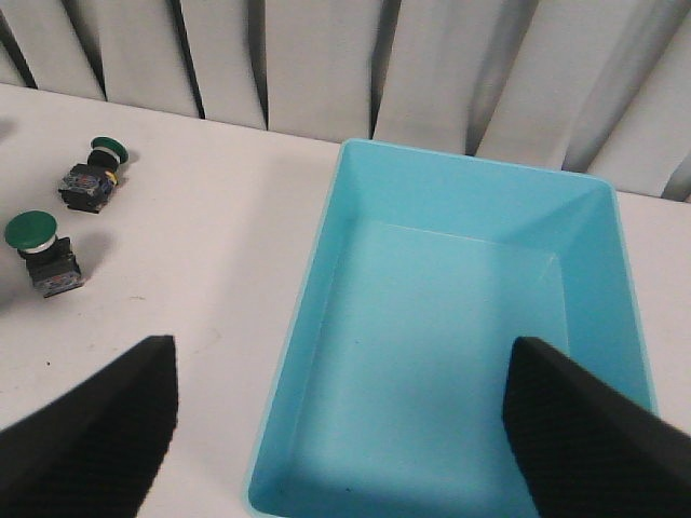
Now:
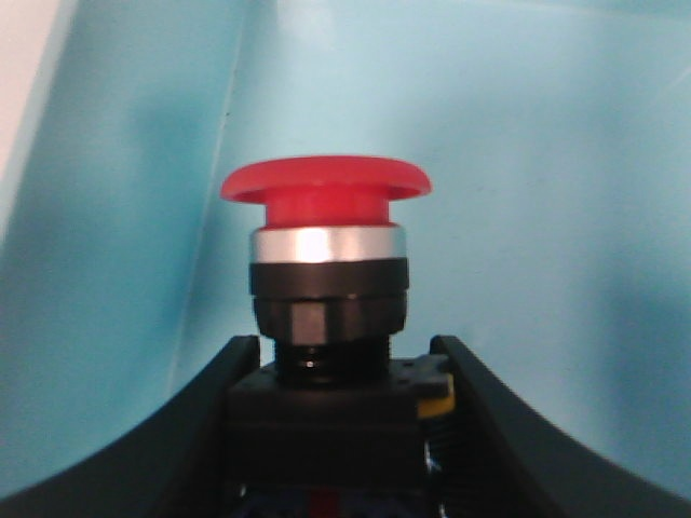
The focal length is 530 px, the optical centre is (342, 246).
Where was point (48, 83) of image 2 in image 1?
[316, 242]
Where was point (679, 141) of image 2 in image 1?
[536, 303]
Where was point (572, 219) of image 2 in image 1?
[490, 330]
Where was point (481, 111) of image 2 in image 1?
[448, 282]
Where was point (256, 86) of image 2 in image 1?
[348, 262]
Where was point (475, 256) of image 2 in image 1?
[446, 341]
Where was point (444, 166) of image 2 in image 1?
[432, 302]
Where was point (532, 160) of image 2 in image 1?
[471, 304]
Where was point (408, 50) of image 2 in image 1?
[416, 254]
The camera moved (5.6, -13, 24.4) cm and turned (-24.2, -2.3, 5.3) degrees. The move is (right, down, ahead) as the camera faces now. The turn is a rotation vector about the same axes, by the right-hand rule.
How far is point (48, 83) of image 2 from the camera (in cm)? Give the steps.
Match in image 1: (316, 242)
Lens distortion: small
Corrected for the turn = (316, 242) rotated by (24.2, 2.3, -5.3) degrees = (325, 5)
Disparity in x = 325 - 48 = 277 px
Pixels from centre = 325 - 342 = -17 px
Depth = (focal length * move right - pixels from centre * move ahead) / disparity = (530 * 5.6 - (-17) * 24.4) / 277 = (2968 - (-414.8)) / 277 = 3382.8 / 277 = 12.2 cm
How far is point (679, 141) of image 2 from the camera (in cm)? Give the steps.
Match in image 1: (536, 303)
Lens distortion: small
Corrected for the turn = (536, 303) rotated by (24.2, 2.3, -5.3) degrees = (566, 51)
Disparity in x = 566 - 679 = -113 px
Pixels from centre = 566 - 342 = 224 px
Depth = (focal length * move right - pixels from centre * move ahead) / disparity = (530 * 5.6 - 224 * 24.4) / (-113) = (2968 - 5465.6) / (-113) = -2497.6 / (-113) = 22.1 cm
